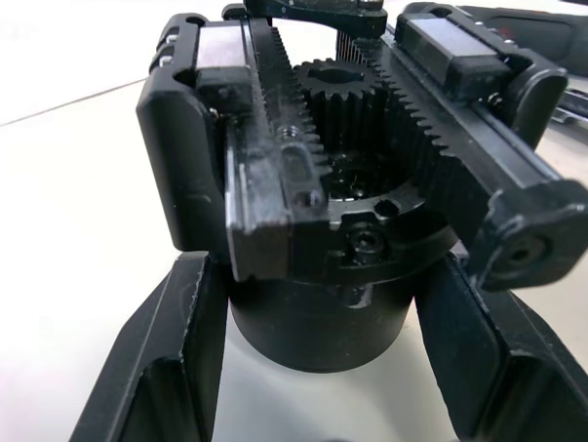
Prompt: Can you tell how far the point at (203, 332) is from the camera in mm?
Response: About 65 millimeters.

Prompt: Report the depth value at the point at (346, 41). In mm, please.
Response: About 74 millimeters.

Prompt: The point at (433, 226) — depth in mm?
Response: About 62 millimeters.

Prompt: What depth does the camera see the point at (208, 263) at in mm?
Response: About 73 millimeters.

Prompt: How far does the camera sit from the point at (342, 196) in mm?
Response: About 70 millimeters.

Prompt: The point at (189, 325) from the point at (203, 332), distance in mm?
Response: About 5 millimeters.

Prompt: In this picture, how far from the camera is the point at (189, 325) in mm?
Response: About 61 millimeters.

